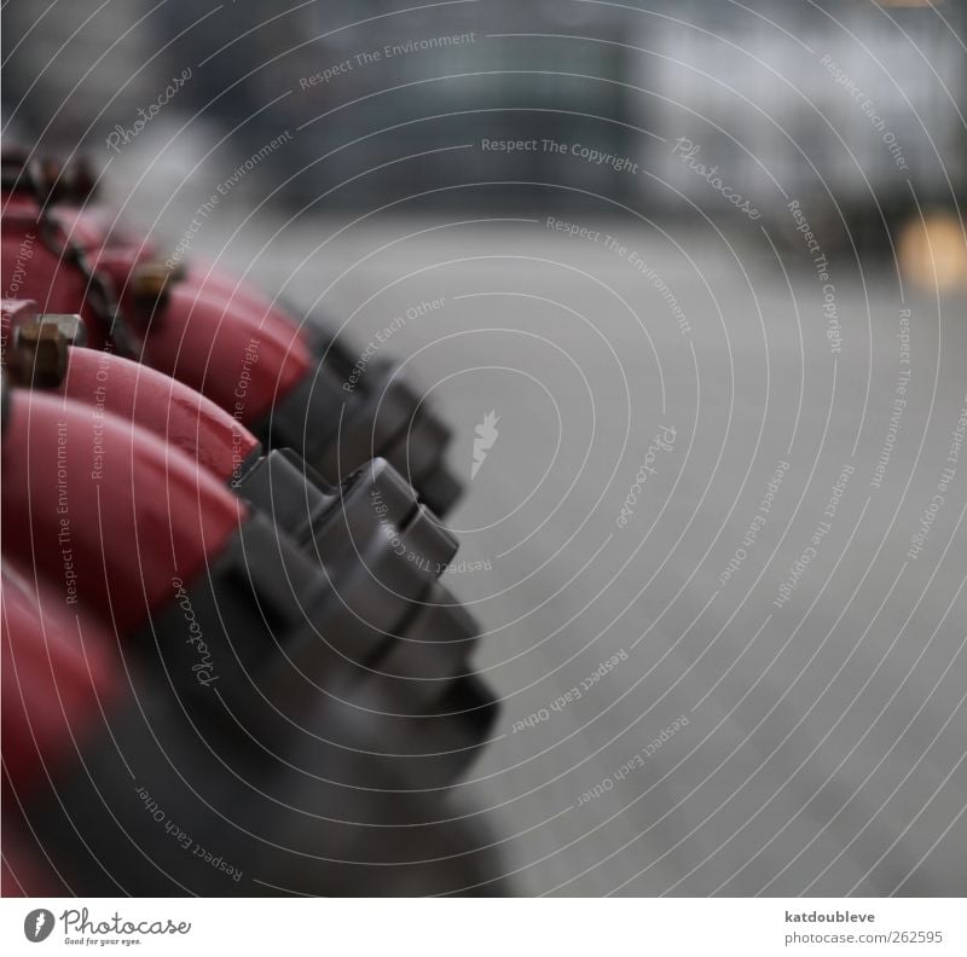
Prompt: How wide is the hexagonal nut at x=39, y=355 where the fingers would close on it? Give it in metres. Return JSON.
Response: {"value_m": 0.027}

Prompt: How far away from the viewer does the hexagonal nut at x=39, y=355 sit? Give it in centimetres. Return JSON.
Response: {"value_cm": 75.4}

